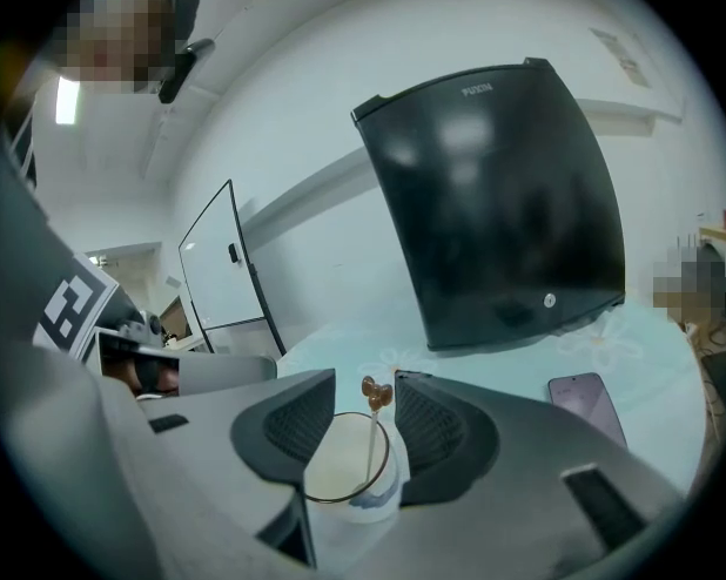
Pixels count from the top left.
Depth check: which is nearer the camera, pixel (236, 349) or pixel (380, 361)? Pixel (380, 361) is closer to the camera.
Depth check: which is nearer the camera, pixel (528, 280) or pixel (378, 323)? Pixel (528, 280) is closer to the camera.
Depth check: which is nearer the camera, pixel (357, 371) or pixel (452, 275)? Pixel (452, 275) is closer to the camera.
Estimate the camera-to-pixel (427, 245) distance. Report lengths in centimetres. It's about 25.5 cm away.
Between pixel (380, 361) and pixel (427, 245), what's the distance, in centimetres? 25.2 cm
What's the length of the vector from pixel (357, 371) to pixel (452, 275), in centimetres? ~26.4 cm
